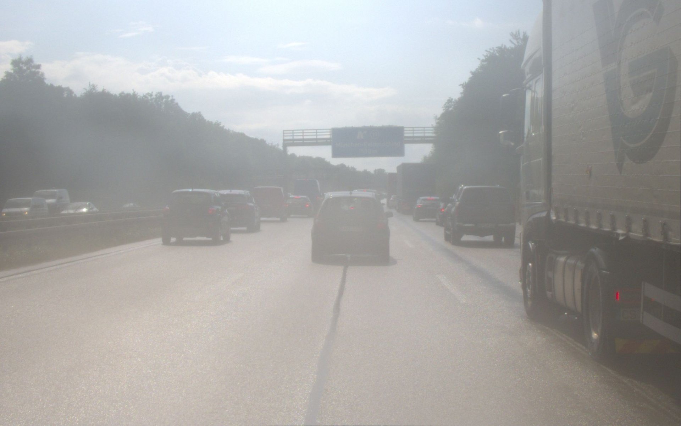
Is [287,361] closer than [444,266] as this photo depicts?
Yes

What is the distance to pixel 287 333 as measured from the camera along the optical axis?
13226 mm

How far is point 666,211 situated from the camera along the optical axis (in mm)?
8627

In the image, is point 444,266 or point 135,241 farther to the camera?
point 135,241

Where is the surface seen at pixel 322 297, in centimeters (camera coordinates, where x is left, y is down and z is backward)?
(23, 131, -1817)

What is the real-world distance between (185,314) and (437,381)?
6.05 meters

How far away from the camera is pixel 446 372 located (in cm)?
1051

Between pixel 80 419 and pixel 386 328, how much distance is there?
231 inches

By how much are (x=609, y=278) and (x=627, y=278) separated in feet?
0.73

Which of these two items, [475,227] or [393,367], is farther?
[475,227]

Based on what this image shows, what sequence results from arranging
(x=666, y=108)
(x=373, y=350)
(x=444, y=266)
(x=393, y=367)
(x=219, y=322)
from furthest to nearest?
(x=444, y=266) > (x=219, y=322) > (x=373, y=350) > (x=393, y=367) > (x=666, y=108)

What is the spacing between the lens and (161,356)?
1110 cm

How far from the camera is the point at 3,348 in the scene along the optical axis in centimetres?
1172

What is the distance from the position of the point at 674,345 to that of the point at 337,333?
435 cm

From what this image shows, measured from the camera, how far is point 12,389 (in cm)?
936

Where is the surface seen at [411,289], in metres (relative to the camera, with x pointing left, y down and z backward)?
(-1.18, 1.30, -19.67)

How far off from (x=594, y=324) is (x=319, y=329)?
4269 mm

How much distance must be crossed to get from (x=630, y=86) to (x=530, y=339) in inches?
155

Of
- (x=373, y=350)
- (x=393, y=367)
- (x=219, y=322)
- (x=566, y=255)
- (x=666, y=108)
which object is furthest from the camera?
(x=219, y=322)

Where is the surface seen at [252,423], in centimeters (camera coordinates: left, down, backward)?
(57, 143, -813)

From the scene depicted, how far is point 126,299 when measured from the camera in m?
17.5

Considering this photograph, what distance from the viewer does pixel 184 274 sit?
22.6 metres

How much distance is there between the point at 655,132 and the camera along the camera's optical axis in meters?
8.97
